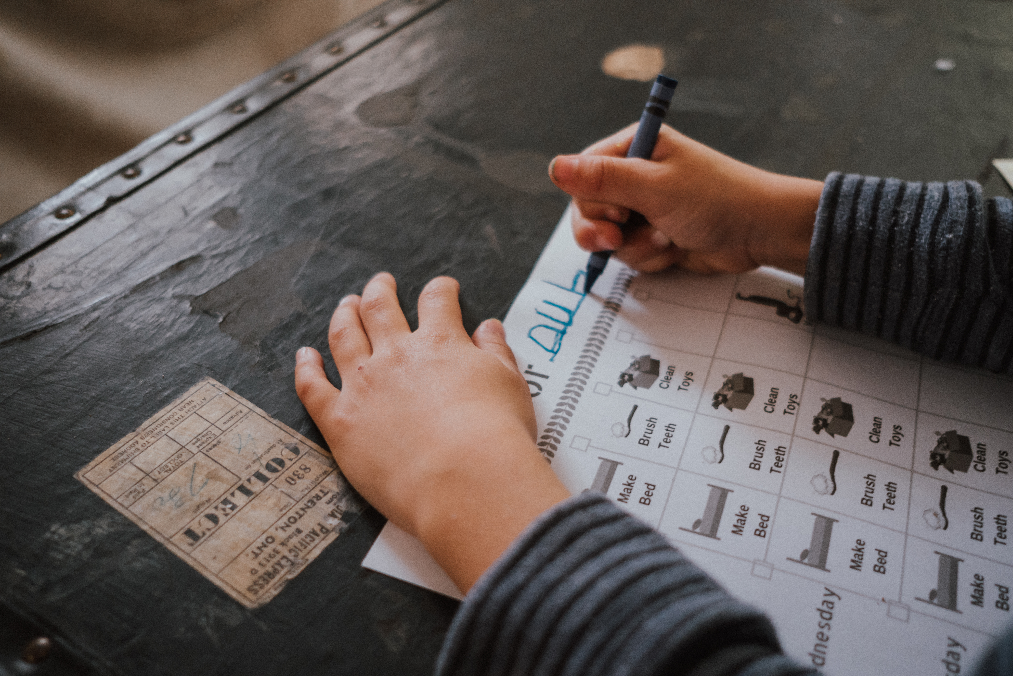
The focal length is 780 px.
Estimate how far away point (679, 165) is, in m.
0.28
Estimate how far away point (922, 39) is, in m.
0.38
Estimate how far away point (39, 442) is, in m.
0.24
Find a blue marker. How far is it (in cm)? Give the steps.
Pixel: (640, 152)
Endpoints: (589, 292), (669, 77)
Apparent size = √((669 − 589)² + (292 − 77)²) = 229 px
Actual size ≈ 8.3 cm
Depth = focal length × actual size / apparent size = 780 × 8.3 / 229 = 28.3 cm
